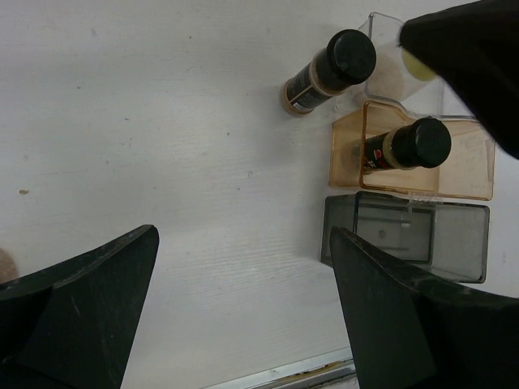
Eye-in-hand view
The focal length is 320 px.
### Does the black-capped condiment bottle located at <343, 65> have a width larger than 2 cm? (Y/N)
Y

